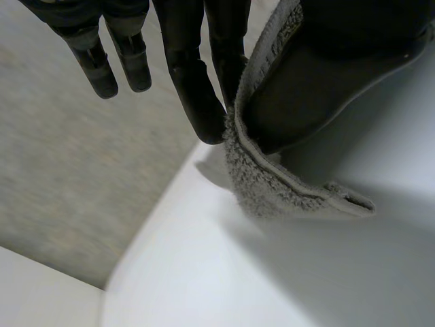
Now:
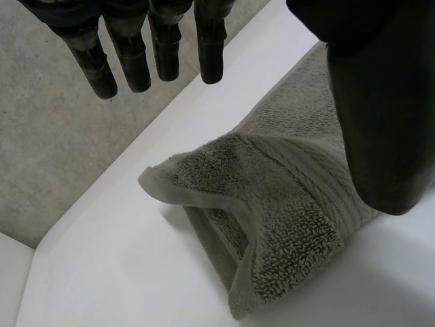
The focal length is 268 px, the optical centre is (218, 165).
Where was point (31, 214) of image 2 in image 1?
[96, 255]
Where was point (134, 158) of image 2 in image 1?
[185, 186]
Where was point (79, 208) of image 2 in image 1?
[139, 245]
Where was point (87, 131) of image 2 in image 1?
[136, 166]
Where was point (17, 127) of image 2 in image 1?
[74, 174]
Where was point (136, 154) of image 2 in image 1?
[186, 182]
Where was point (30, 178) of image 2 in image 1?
[91, 221]
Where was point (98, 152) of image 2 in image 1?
[149, 185]
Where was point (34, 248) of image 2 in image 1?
[102, 289]
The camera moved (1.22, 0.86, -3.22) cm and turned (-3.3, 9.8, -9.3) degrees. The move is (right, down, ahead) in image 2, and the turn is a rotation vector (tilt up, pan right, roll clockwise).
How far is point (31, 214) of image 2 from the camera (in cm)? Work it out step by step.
Same point in image 1: (96, 255)
Lens distortion: small
Without the rotation = (96, 255) rotated by (3.3, -9.8, 9.3) degrees = (25, 220)
Disparity in x = 25 - 31 = -6 px, too small to triangulate
Depth ≈ 58.2 cm
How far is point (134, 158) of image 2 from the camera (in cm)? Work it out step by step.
Same point in image 1: (185, 186)
Lens distortion: small
Without the rotation = (185, 186) rotated by (3.3, -9.8, 9.3) degrees = (135, 161)
Disparity in y = 161 - 158 = 3 px, too small to triangulate
Depth ≈ 55.1 cm
